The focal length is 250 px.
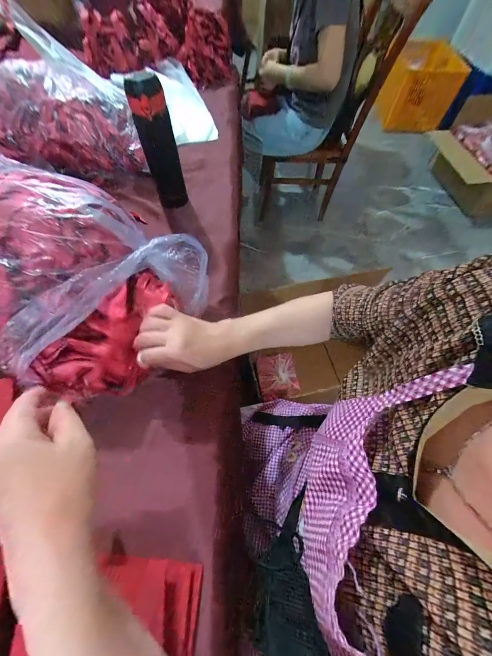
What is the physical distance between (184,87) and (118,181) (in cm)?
47.9

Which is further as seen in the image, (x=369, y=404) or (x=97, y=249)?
(x=97, y=249)

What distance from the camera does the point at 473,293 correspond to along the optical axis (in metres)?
0.20

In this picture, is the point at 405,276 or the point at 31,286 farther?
the point at 405,276

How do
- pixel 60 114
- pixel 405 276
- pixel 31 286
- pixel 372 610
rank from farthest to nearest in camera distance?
pixel 405 276 → pixel 60 114 → pixel 31 286 → pixel 372 610

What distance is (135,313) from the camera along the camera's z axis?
391mm

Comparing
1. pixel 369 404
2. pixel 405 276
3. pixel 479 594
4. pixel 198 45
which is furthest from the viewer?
pixel 405 276

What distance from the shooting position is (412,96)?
1755mm

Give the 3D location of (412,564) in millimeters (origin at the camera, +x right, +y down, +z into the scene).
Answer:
(108, 154, 165)

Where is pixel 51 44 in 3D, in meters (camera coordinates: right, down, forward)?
(-0.519, -0.755, 0.673)

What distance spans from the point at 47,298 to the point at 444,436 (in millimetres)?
444

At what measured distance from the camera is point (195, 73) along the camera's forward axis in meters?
0.93

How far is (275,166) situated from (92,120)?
99.7 cm

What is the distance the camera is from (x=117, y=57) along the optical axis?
2.722 ft

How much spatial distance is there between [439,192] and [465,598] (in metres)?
2.16

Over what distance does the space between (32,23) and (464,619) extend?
1.29m

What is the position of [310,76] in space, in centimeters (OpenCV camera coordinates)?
(25.1, -97.3, 98.0)

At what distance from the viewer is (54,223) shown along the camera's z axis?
33.3 centimetres

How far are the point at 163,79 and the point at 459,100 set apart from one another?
5.669 feet

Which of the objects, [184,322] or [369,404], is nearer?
[369,404]

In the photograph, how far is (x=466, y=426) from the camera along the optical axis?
166mm

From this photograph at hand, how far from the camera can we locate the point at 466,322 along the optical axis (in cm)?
20.0

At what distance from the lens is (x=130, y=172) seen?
59.3 centimetres
